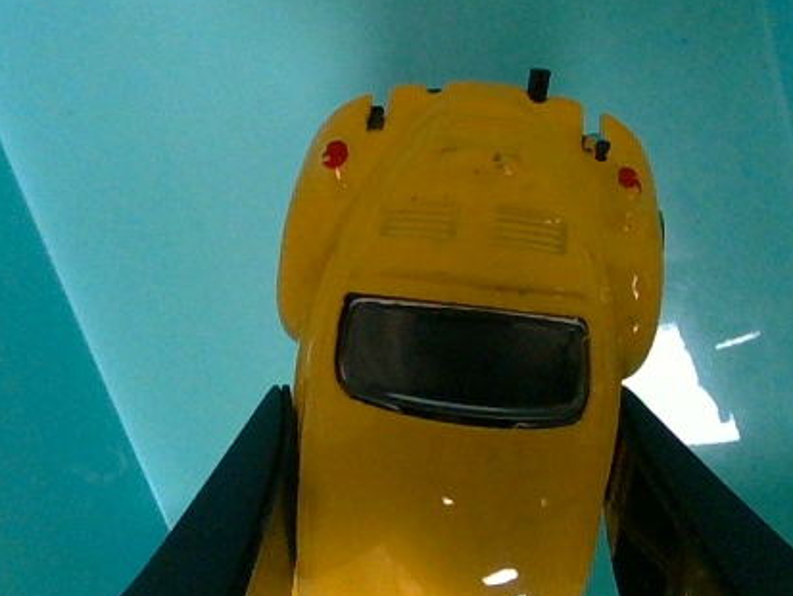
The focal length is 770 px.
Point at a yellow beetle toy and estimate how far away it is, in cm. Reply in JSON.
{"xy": [465, 398], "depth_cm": 7.8}
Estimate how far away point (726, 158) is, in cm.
16.7
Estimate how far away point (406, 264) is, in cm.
7.9
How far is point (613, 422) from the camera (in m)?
0.082
